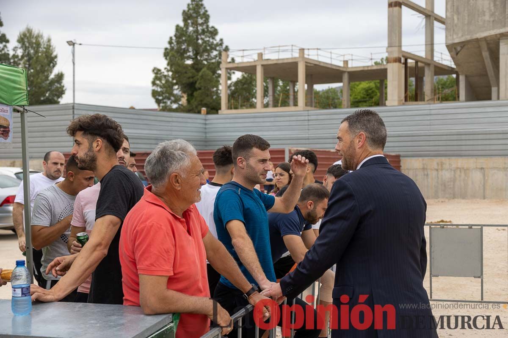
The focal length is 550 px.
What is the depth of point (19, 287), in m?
2.594
